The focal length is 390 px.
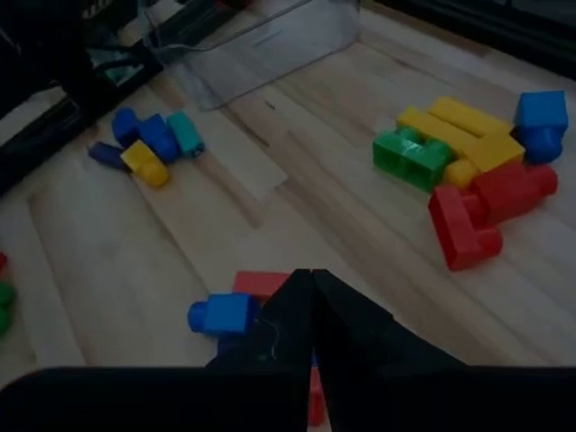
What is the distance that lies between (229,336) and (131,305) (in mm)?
130

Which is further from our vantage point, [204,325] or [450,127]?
[450,127]

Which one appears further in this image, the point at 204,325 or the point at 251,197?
the point at 251,197

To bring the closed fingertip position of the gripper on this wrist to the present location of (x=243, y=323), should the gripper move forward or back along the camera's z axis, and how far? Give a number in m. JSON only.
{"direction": "forward", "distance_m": 0.203}

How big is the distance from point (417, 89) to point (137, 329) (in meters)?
0.379

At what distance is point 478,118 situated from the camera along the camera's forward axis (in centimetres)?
36.4

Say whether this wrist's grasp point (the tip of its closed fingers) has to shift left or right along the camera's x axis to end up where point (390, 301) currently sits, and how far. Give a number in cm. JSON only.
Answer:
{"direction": "right", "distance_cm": 7.6}

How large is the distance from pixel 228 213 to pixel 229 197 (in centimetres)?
2.0

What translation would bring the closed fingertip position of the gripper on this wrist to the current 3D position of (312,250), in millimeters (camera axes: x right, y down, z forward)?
(15, 12, 253)

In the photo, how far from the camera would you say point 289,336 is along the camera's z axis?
0.067 m

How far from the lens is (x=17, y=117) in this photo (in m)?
0.627

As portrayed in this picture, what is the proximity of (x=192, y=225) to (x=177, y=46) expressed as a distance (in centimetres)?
30.8

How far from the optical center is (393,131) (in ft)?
1.327

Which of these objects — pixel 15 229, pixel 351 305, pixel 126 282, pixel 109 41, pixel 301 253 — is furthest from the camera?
pixel 109 41

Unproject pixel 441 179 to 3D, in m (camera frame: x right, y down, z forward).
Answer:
(0.134, -0.032, 0.347)

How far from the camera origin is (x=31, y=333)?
0.406m

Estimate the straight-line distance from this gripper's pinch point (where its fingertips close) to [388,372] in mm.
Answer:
54

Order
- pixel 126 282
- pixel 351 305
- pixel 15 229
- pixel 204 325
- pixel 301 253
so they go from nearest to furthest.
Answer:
pixel 351 305 → pixel 204 325 → pixel 301 253 → pixel 126 282 → pixel 15 229

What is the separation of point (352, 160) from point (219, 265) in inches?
6.74

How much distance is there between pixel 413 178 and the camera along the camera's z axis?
36.2cm

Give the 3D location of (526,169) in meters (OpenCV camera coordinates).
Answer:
(0.191, -0.037, 0.318)

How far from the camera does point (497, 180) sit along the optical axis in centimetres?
31.3

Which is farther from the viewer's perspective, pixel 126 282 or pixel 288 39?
pixel 288 39

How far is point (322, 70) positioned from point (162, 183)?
0.236 m

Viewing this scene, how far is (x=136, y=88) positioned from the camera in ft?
1.875

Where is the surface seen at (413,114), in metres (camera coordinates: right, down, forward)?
(0.124, -0.100, 0.390)

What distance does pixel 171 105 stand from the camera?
20.91 inches
